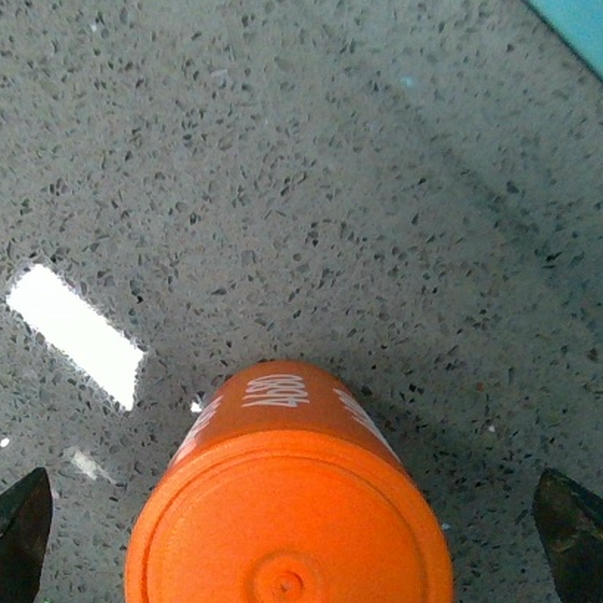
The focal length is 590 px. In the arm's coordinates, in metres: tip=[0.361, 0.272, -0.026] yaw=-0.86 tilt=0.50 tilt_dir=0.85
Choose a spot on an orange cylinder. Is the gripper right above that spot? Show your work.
Orange cylinder: pixel (289, 566)
Where the gripper would land: (279, 483)
Gap right in the picture ≈ 0.002 m
Gap up in the picture ≈ -0.006 m
Picture right, in the arm's axes = (cos(yaw), sin(yaw)) = (cos(-0.86), sin(-0.86)) = (0.652, -0.758)
Picture up, in the arm's axes = (-sin(yaw), cos(yaw)) = (0.758, 0.652)
Move = gap right × picture right + gap up × picture up = 0.002 × (0.652, -0.758) + (-0.006) × (0.758, 0.652) = (-0.003, -0.005) m
Goal = tip + move = (0.361, 0.272) + (-0.003, -0.005) = (0.358, 0.267) m
Length of the move = √((-0.003)² + (-0.005)²) = 0.006 m
Lined up (within 0.02 m)? 0.006 < 0.02, so yes
